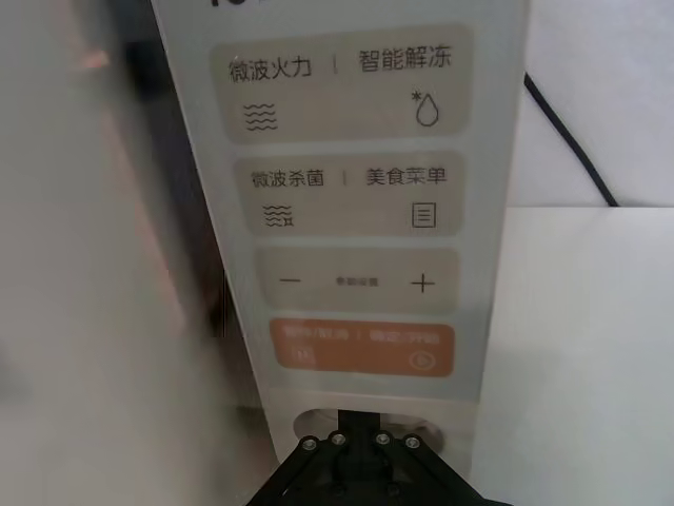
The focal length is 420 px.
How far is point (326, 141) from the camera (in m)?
0.100
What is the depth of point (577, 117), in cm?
35.1
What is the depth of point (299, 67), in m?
0.092
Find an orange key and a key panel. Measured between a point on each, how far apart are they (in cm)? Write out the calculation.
Orange key: at (360, 349), depth ≈ 13.4 cm
Key panel: at (348, 211), depth ≈ 10.9 cm
Gap in the image plane ≈ 4.2 cm
Depth gap = 13.4 − 10.9 = 2.5 cm
Straight-line distance = √(gap in the image plane² + depth gap²) = √(4.2² + 2.5²) = 4.9 cm
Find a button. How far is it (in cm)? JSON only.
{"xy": [431, 425], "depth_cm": 14.9}
